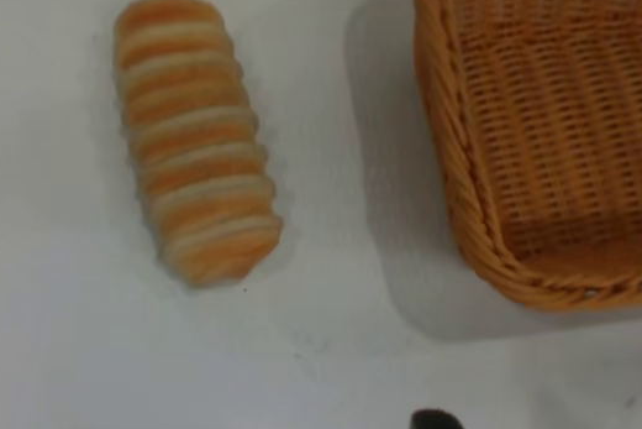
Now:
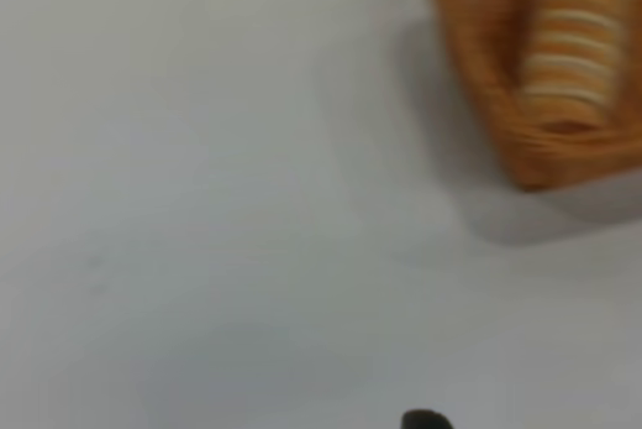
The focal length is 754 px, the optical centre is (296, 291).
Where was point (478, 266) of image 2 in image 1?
[433, 380]
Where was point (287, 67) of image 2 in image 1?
[240, 29]
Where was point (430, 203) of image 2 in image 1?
[391, 276]
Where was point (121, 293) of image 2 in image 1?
out of view
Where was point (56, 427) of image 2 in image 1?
out of view
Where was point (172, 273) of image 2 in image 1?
[28, 334]
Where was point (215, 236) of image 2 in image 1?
[98, 284]
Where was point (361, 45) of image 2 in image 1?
[345, 12]
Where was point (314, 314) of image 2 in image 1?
[212, 422]
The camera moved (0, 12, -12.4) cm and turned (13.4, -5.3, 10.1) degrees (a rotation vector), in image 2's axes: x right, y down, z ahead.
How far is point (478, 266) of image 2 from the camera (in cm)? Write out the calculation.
In image 1: (433, 380)
Lens distortion: small
With the camera's turn undone = (433, 380) rotated by (-13.4, 5.3, -10.1) degrees = (547, 536)
Shift in y = 536 - 266 = 270 px
Pixels from centre = 536 - 291 = 245 px
Depth = (focal length * move down - pixels from centre * move ahead) / shift = (754 * 12 - 245 * (-12.4)) / 270 = (9048 - (-3038)) / 270 = 12086 / 270 = 44.8 cm
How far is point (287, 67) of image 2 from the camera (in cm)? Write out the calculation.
In image 1: (240, 29)
Lens distortion: small
With the camera's turn undone = (240, 29) rotated by (-13.4, 5.3, -10.1) degrees = (283, 222)
Shift in y = 222 - 67 = 155 px
Pixels from centre = 222 - 291 = -69 px
Depth = (focal length * move down - pixels from centre * move ahead) / shift = (754 * 12 - (-69) * (-12.4)) / 155 = (9048 - 855.6) / 155 = 8192.4 / 155 = 52.9 cm
